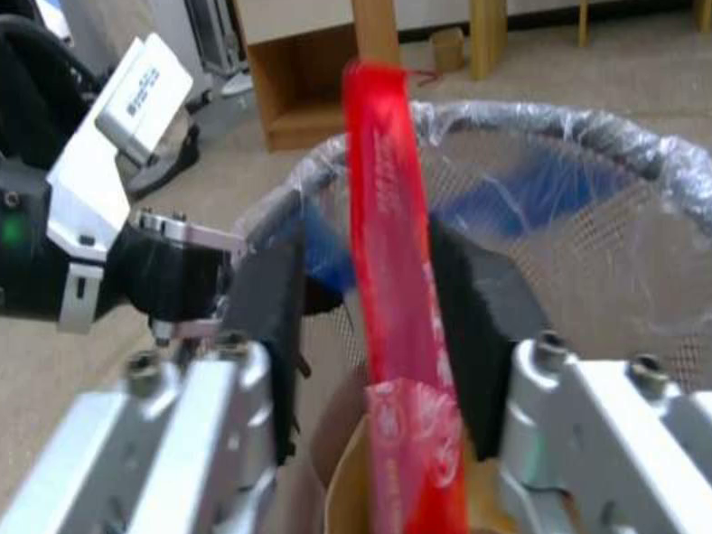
Range to the spot at pixel (686,92)? No need to be exact. Reply in plain English.
Answer: Relative to the camera, the spot at pixel (686,92) sits at a depth of 114cm.
Along the viewing direction, how far away is the spot at pixel (142,100)? No need to be exact. Reply in plain English.
Answer: The distance between the camera and the spot at pixel (142,100) comes out to 21cm.
Tell me the distance between the spot at pixel (142,100) and the spot at pixel (208,29). No need to be exact. Reply in plain English.
Answer: The estimated distance from the spot at pixel (208,29) to the spot at pixel (142,100) is 217cm.
The spot at pixel (104,246) is how far from the camera? No need to be exact. Reply in plain English.
Answer: The spot at pixel (104,246) appears at a camera distance of 21cm.
From the camera, how far is the spot at pixel (135,116)? No need to be exact. Reply in plain English.
Answer: The spot at pixel (135,116) has a depth from the camera of 21cm.
